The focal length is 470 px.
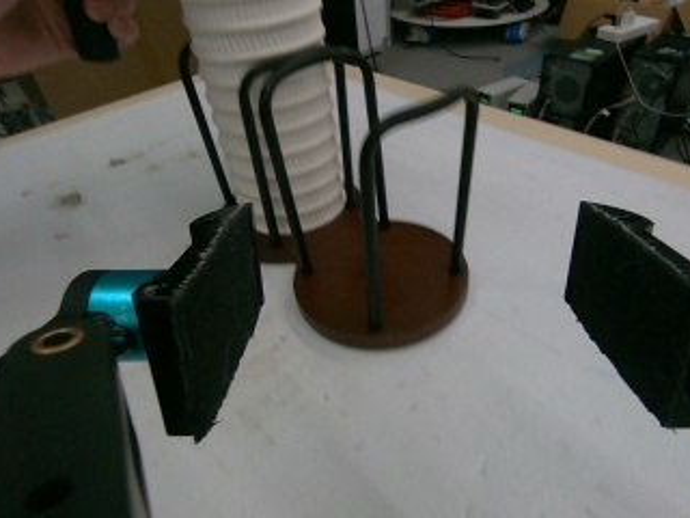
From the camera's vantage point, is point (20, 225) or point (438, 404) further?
point (20, 225)

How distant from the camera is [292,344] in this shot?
0.871 feet

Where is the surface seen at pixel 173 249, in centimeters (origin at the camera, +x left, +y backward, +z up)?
(12.3, -34.7, 0.7)

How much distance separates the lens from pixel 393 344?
25.0 cm

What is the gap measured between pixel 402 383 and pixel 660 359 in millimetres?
170

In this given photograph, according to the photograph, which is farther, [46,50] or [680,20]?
[680,20]

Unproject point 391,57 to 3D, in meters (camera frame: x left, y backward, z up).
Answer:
(-0.265, -2.611, 1.132)

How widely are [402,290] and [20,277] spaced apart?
0.887ft

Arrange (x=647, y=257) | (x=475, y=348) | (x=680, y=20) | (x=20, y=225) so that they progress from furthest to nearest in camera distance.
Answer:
(x=680, y=20) > (x=20, y=225) > (x=475, y=348) > (x=647, y=257)

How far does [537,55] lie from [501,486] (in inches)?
107.83

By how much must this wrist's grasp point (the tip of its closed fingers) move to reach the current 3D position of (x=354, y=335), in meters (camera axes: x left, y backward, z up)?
(0.011, -0.139, -0.033)

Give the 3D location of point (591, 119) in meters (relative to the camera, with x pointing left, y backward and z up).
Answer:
(-0.802, -1.460, 0.451)

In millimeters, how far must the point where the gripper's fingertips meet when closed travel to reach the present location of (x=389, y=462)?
126

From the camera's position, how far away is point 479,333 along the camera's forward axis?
255 mm

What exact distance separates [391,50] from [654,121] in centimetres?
165.5

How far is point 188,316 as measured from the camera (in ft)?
0.26

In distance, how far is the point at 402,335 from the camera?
24.7cm

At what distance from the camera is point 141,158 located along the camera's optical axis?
46.6 cm

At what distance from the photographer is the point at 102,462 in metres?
0.05

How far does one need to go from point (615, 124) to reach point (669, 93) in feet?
0.56

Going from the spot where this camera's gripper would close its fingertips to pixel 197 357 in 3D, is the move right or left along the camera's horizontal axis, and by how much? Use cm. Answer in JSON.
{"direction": "left", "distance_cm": 4.1}

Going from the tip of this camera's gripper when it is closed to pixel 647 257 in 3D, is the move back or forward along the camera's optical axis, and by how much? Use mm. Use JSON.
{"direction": "back", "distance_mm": 32}

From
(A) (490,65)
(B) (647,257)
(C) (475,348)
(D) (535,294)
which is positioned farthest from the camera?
(A) (490,65)

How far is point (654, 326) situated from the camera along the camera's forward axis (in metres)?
0.08

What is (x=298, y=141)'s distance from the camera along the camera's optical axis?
0.29m

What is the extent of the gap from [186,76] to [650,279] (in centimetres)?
29.4
